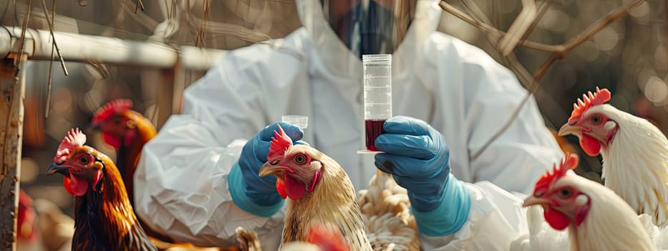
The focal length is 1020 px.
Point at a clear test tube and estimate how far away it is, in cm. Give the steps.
Location: (376, 96)
Endpoints: (372, 152), (379, 54)
Apparent span = sqrt((379 - 372)^2 + (152 - 54)^2) = 98 px
Real span ≈ 11.3 cm
Depth = focal length * real span / apparent span = 1020 * 11.3 / 98 = 117.6 cm
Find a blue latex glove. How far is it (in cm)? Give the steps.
Location: (423, 173)
Endpoints: (393, 117), (456, 231)
Apparent span = sqrt((456 - 393)^2 + (231 - 117)^2) = 130 px
Real span ≈ 15.1 cm
Depth = focal length * real span / apparent span = 1020 * 15.1 / 130 = 118.5 cm
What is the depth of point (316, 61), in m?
1.529
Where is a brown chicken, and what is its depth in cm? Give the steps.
Location: (124, 136)
Endpoints: (115, 100), (134, 204)
Apparent span = sqrt((134 - 115)^2 + (204 - 100)^2) = 106 px
Real span ≈ 18.4 cm
Depth = focal length * real span / apparent span = 1020 * 18.4 / 106 = 177.1 cm
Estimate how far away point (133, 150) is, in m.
1.761
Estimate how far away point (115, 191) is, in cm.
116.8
